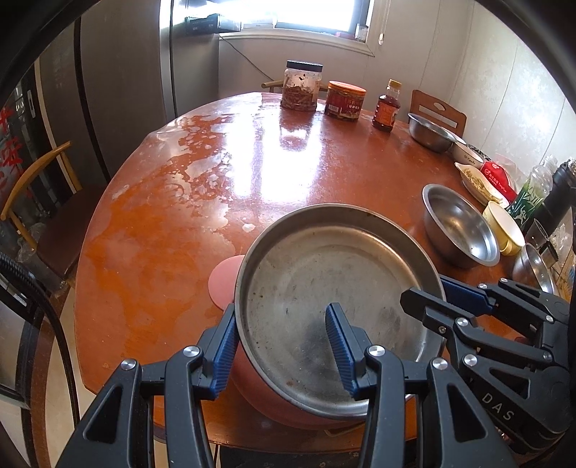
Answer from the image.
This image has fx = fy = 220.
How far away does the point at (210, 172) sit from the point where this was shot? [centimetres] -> 28.0
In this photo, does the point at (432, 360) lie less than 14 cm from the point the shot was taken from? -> yes
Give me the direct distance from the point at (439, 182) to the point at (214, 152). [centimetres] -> 44.1
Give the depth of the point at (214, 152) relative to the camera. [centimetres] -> 31.6
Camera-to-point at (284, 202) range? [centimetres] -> 25.6
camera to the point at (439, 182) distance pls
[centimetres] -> 36.5
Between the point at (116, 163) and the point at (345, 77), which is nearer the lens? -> point at (116, 163)
